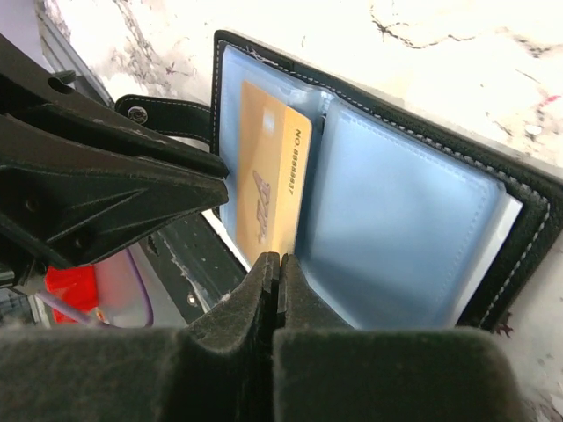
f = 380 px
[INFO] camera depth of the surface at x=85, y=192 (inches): 6.4
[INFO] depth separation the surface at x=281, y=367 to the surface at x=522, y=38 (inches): 2.0
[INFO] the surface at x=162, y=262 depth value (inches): 13.6
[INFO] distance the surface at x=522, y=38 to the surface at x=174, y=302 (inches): 12.9
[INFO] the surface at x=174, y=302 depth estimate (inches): 13.7
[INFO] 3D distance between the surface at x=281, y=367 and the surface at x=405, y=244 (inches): 3.5
